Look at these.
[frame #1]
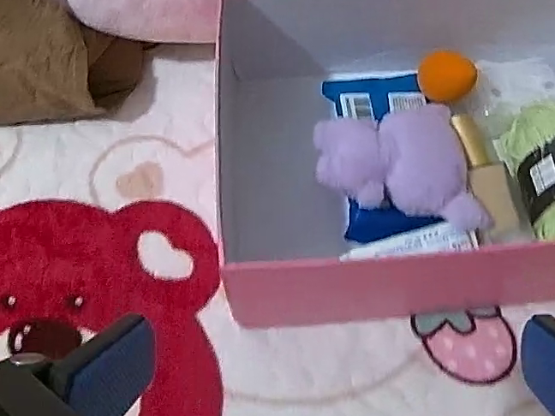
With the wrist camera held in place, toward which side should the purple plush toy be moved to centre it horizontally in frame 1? Left.
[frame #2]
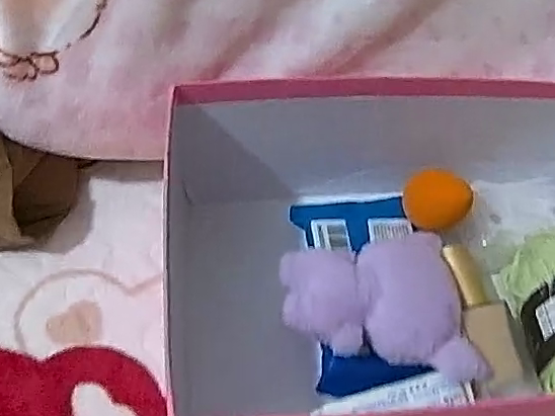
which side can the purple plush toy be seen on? Right.
